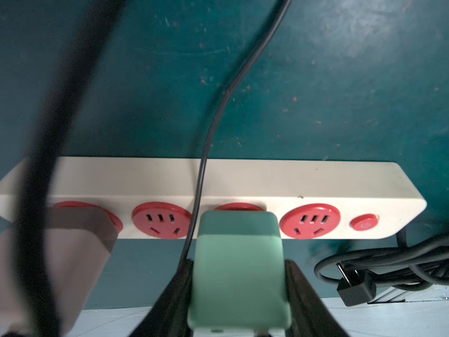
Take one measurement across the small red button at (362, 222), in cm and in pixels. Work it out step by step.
True size ≈ 1.5 cm
Edge pixels: (351, 226), (378, 218)
Size in pixels = √((378 - 351)² + (226 - 218)²) = 28 px
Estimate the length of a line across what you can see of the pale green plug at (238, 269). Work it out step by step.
True size ≈ 3.9 cm
Edge pixels: (193, 267), (285, 273)
Size in pixels = √((285 - 193)² + (273 - 267)²) = 92 px
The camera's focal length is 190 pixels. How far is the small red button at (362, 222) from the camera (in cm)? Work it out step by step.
Depth = focal length × true size / size in pixels = 190 × 1.5 / 28 = 10.2 cm
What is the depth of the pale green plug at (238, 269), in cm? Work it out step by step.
Depth = focal length × true size / size in pixels = 190 × 3.9 / 92 = 8.1 cm
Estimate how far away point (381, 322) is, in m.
0.39
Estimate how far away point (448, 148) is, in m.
0.11
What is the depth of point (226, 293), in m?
0.07
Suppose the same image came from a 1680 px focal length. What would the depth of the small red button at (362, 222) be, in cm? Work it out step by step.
Depth = focal length × true size / size in pixels = 1680 × 1.5 / 28 = 90.0 cm
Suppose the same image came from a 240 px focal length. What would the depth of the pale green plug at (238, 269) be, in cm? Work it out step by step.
Depth = focal length × true size / size in pixels = 240 × 3.9 / 92 = 10.2 cm
